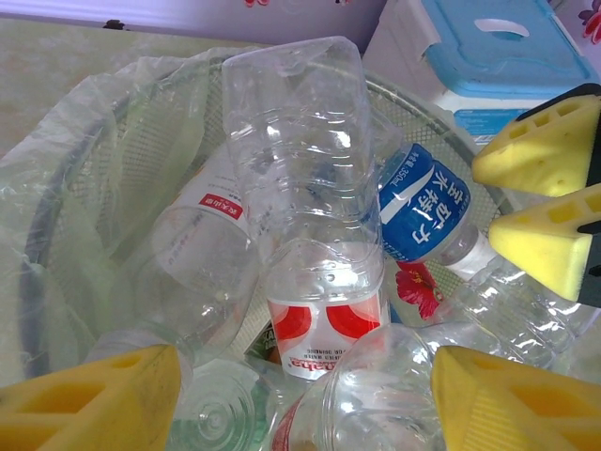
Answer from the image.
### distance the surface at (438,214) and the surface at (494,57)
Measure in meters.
0.429m.

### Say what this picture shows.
Several empty clear plastic bottles lie in a round mesh basket lined with a thin plastic bag, with yellow gripper fingers at the edges of the view.

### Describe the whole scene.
A round mesh bin with a thin plastic liner holds a pile of clear plastic bottles, some with red and white or blue labels. A white container with a blue lid stands behind it on the right. Yellow gripper fingers reach in from the right side and the bottom corners.

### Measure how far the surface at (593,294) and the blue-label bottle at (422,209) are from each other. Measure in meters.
0.084m.

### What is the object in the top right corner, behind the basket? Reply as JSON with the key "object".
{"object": "white container with a blue lid"}

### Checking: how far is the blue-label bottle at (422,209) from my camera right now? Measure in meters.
0.202m.

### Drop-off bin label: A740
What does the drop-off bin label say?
The drop-off bin label says A740.

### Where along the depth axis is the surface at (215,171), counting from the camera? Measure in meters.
0.213m.

